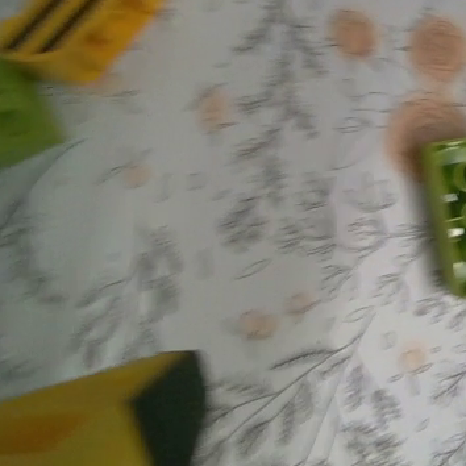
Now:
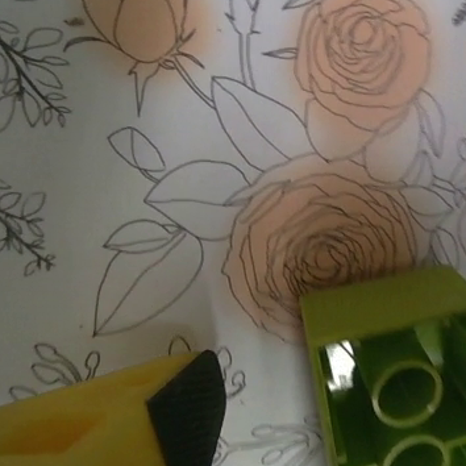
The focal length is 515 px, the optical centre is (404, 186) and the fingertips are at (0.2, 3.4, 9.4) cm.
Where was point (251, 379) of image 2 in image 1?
[397, 198]
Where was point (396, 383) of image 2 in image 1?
out of view
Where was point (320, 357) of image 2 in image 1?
[433, 163]
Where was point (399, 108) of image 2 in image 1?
[453, 70]
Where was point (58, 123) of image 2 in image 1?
[322, 76]
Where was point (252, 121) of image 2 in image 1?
[394, 76]
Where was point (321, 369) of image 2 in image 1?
[434, 167]
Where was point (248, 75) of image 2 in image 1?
[392, 57]
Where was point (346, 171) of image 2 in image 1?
[433, 98]
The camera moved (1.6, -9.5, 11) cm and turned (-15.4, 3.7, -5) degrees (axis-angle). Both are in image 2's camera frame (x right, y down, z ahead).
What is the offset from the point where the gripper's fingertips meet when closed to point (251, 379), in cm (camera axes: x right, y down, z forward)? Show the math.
Match in image 1: (397, 198)
Lens distortion: small
Without the rotation = (397, 198) rotated by (15.4, -3.7, 5) degrees = (368, 55)
Shift in y = 55 - 379 = -324 px
Pixels from centre = 55 - 186 = -131 px
Depth = (focal length · move down - pixels from centre · move ahead) / shift = (515 · (-9.5) - (-131) · 11) / (-324) = (-4892.5 - (-1441)) / (-324) = -3451.5 / (-324) = 10.7 cm
Right of the camera = (x - centre x) · depth / focal length = (251 - 404) · 10.7 / 515 = -3.2 cm
Down from the camera = (y - centre y) · depth / focal length = (379 - 186) · 10.7 / 515 = 4.0 cm
From the fingertips = (right, down, depth) - fingertips = (-3.2, 4.0, 10.7) - (0.2, 3.4, 9.4) = (-3.4, 0.6, 1.3) cm
Is that point where the fingertips would close? maybe
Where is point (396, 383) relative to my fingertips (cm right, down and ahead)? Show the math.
Match in image 1: out of view, so can't triangulate
Depth by eye ≈ 9.7 cm
Right of the camera = (x - centre x) · depth / focal length = (396 - 404) · 9.7 / 515 = -0.2 cm
Down from the camera = (y - centre y) · depth / focal length = (383 - 186) · 9.7 / 515 = 3.7 cm
From the fingertips = (right, down, depth) - fingertips = (-0.2, 3.7, 9.7) - (0.2, 3.4, 9.4) = (-0.4, 0.3, 0.3) cm
Is that point where the fingertips would close? yes
